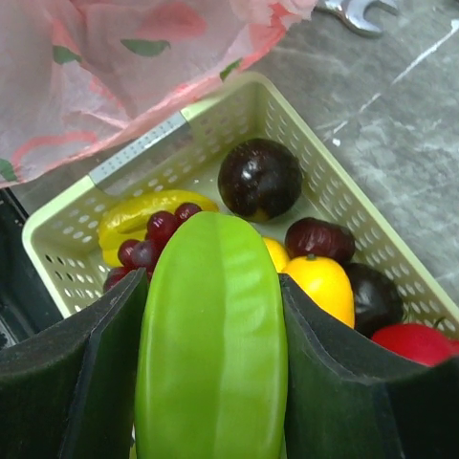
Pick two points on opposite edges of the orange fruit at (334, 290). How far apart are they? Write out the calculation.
Physical size ≈ 4.6 cm
Endpoints: (299, 257), (354, 309)
Apparent size = √((354 - 299)² + (309 - 257)²) = 76 px
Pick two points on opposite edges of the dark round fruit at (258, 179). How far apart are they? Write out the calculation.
Physical size ≈ 6.2 cm
Endpoints: (230, 151), (288, 209)
Apparent size = √((288 - 230)² + (209 - 151)²) = 82 px
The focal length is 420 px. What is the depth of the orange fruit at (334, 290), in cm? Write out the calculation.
Depth = focal length · physical size / apparent size = 420 · 4.6 / 76 = 25.4 cm
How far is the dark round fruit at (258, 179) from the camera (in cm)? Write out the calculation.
Depth = focal length · physical size / apparent size = 420 · 6.2 / 82 = 31.8 cm
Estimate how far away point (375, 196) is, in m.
0.356
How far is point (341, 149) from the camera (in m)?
0.367
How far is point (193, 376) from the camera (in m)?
0.094
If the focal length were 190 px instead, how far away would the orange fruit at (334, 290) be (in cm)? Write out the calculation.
Depth = focal length · physical size / apparent size = 190 · 4.6 / 76 = 11.5 cm
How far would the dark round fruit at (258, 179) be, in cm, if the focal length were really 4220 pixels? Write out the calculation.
Depth = focal length · physical size / apparent size = 4220 · 6.2 / 82 = 319.1 cm
